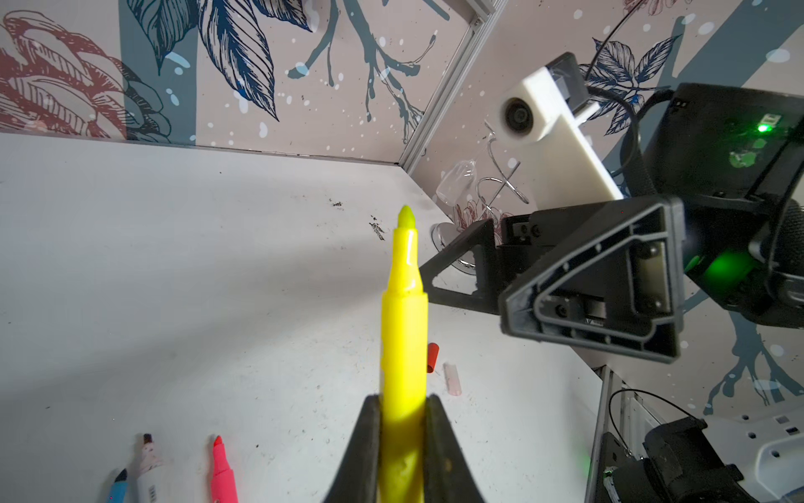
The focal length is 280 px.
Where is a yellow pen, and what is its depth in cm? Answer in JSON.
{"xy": [403, 360], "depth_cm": 8.2}
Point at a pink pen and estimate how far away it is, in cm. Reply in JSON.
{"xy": [224, 486], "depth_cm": 20.6}
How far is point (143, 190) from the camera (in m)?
0.355
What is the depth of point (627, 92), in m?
0.548
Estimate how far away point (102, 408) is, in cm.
21.0
